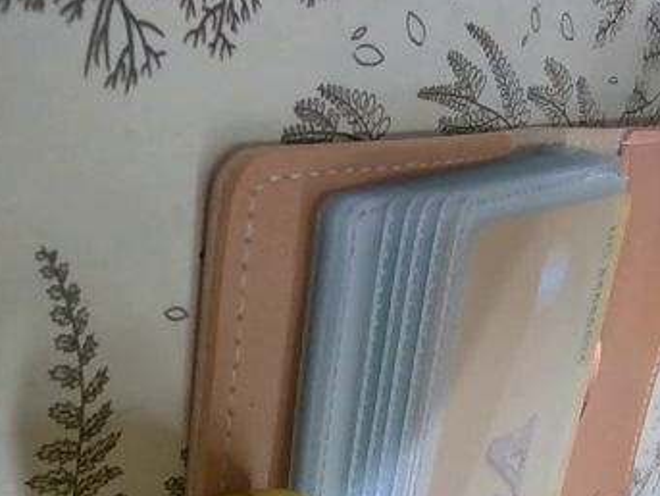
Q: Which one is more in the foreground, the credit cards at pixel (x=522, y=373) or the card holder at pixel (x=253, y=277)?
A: the card holder
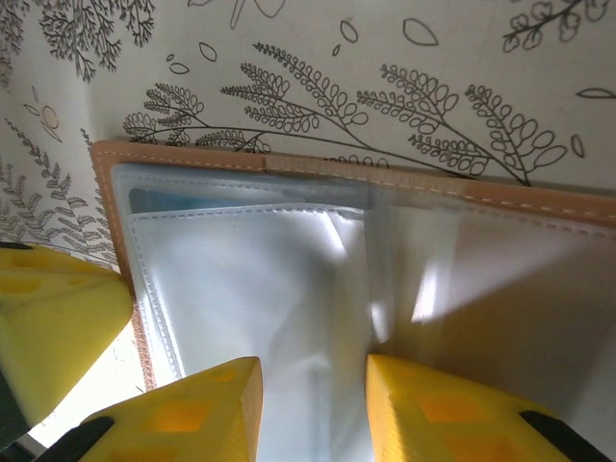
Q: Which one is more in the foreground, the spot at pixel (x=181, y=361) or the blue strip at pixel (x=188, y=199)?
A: the blue strip at pixel (x=188, y=199)
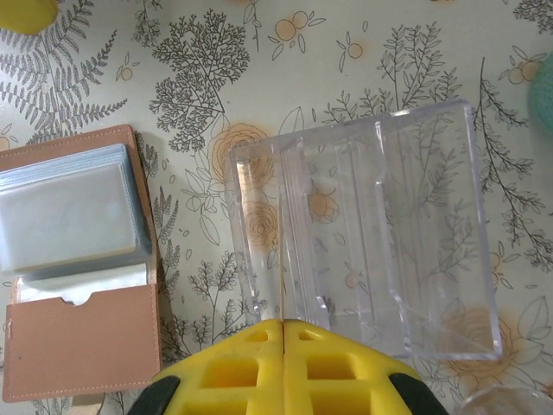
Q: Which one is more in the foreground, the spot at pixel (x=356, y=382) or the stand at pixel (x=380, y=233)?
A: the spot at pixel (x=356, y=382)
